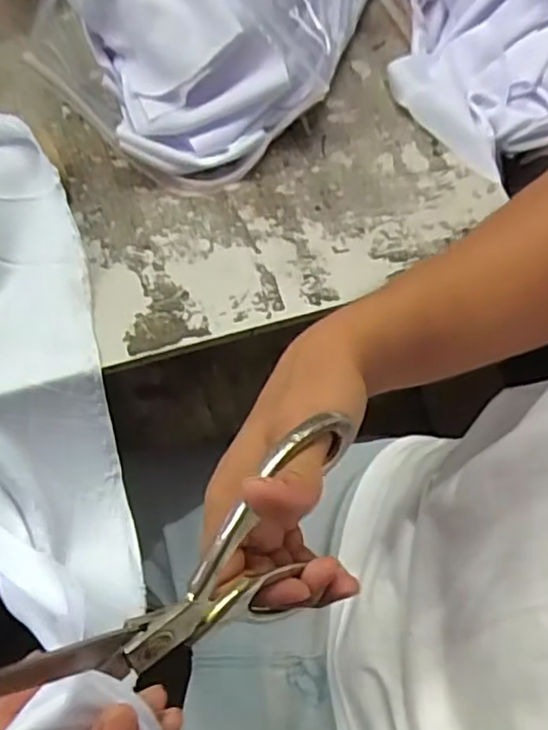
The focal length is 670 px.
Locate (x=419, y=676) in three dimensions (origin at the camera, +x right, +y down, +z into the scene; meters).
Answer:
(0.089, 0.189, 0.377)

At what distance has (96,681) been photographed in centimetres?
23.7

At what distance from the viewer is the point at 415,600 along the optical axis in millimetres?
410

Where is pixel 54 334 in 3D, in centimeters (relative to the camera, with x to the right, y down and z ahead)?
(-14.0, -1.5, 43.6)

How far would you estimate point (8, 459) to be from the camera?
0.43m

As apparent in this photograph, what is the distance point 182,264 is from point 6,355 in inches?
5.20

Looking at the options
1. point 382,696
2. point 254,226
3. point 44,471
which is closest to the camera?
point 382,696

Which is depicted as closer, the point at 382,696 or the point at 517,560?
the point at 517,560

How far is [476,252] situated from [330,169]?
183 mm

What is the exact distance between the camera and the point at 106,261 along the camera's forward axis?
0.47 m

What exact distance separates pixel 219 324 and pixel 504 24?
1.036 feet

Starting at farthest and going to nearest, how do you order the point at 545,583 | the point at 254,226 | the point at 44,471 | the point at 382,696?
1. the point at 254,226
2. the point at 44,471
3. the point at 382,696
4. the point at 545,583

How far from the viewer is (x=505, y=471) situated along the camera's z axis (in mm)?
345

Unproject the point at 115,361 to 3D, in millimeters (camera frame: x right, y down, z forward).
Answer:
(-101, 2, 432)

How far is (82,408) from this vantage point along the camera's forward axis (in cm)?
43.8

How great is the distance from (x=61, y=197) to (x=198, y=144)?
4.14 inches

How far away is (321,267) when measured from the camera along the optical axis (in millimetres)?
478

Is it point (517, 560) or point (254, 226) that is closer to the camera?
point (517, 560)

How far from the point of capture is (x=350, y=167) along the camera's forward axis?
0.53 meters

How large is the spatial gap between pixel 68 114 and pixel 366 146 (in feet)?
0.72

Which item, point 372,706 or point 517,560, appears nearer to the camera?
point 517,560

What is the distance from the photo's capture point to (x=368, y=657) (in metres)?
0.40

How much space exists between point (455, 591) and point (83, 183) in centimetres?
37.9
